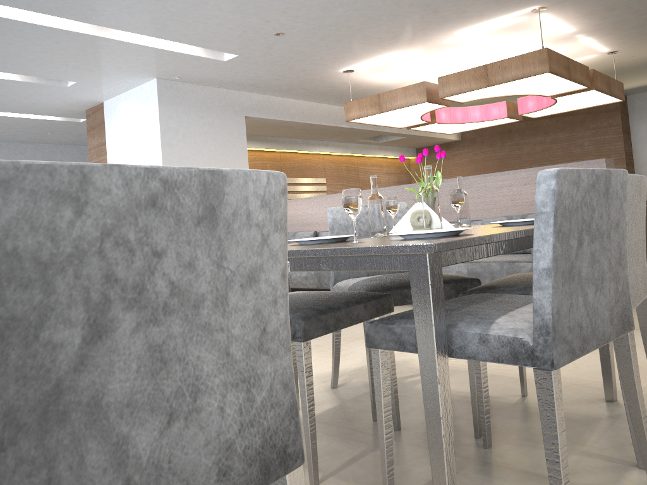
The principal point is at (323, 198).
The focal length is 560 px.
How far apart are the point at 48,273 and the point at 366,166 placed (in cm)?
1070

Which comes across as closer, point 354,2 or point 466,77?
point 354,2

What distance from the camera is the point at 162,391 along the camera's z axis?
22.0 inches

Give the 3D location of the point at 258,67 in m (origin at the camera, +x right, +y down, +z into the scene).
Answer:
(-0.72, -1.46, 6.23)

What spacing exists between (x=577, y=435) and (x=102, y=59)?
528cm

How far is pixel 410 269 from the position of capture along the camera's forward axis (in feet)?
3.79

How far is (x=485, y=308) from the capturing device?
129 cm

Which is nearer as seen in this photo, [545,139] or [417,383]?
[417,383]

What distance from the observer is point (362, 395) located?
2.23 meters

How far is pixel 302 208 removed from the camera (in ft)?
20.5

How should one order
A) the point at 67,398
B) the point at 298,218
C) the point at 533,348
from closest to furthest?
the point at 67,398 → the point at 533,348 → the point at 298,218

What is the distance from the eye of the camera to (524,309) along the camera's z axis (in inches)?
49.4

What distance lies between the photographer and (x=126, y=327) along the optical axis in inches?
20.8

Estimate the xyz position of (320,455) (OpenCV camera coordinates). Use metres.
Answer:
(-0.01, 0.77, 1.68)

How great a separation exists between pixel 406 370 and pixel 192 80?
494 centimetres

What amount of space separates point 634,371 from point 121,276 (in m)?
1.24

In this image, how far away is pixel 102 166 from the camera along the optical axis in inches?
19.8

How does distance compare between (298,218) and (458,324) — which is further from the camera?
(298,218)

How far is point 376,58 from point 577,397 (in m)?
4.85

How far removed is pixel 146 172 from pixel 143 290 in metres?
0.11

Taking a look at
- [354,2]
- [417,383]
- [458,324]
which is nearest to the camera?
[458,324]

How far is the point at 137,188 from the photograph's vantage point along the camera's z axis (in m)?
0.53

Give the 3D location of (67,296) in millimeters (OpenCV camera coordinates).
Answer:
(-220, 84, 481)
